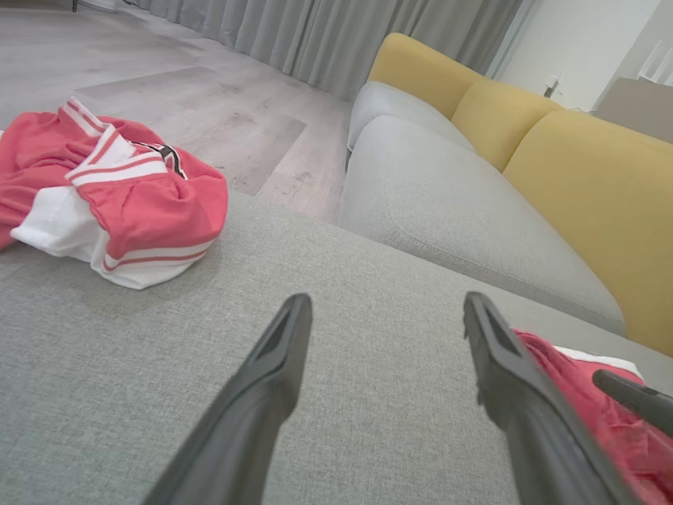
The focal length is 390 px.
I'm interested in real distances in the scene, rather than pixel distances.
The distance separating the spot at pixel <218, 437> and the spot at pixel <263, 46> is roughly 152.8 in.
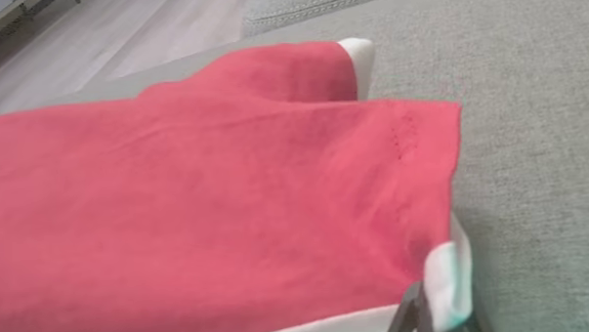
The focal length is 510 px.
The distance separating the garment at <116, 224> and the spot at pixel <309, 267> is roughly 2.1 in.
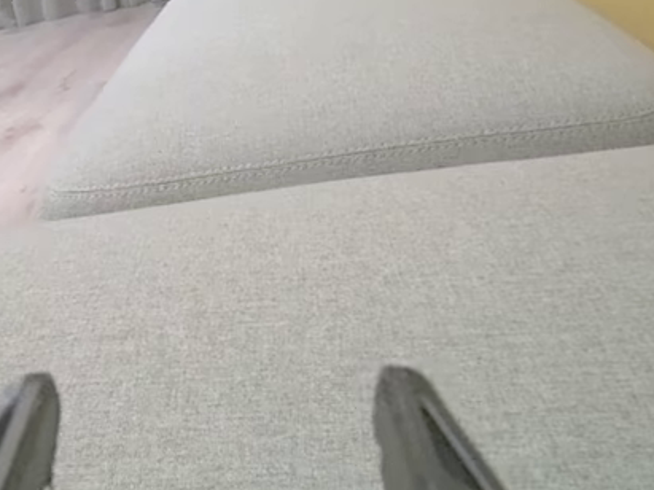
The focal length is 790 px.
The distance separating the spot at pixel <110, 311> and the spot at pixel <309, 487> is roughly 5.4 in.
